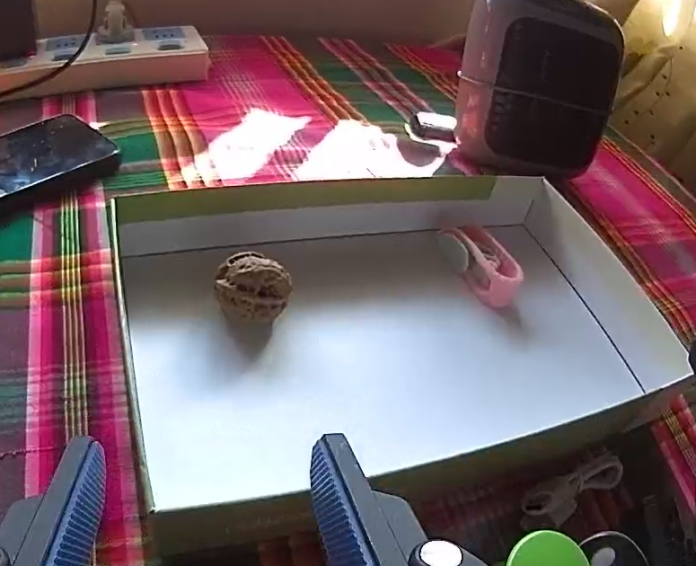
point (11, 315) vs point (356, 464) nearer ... point (356, 464)
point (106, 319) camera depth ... 21 cm
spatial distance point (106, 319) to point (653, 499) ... 24 cm
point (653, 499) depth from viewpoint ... 19 cm
